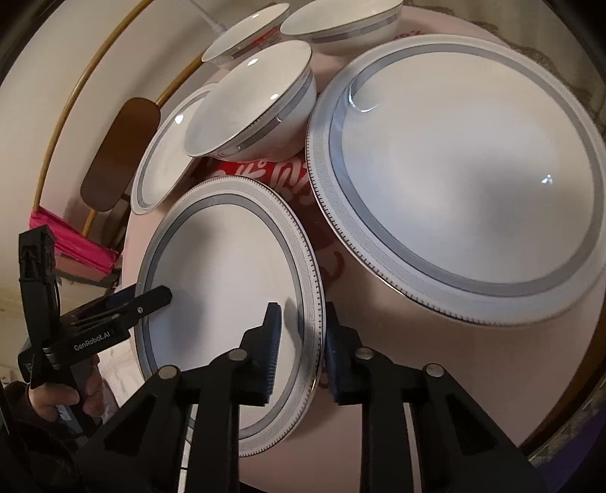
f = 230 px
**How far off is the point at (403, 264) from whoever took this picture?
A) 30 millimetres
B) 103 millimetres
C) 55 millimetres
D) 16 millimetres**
B

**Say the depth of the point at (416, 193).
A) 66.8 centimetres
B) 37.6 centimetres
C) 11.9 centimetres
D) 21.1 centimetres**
C

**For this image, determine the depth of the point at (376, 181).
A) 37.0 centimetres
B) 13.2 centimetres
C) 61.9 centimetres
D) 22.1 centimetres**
B

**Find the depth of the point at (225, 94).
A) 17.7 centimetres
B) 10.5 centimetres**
A

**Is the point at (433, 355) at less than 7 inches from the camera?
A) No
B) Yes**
B

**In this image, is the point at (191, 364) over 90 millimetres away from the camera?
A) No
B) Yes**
B

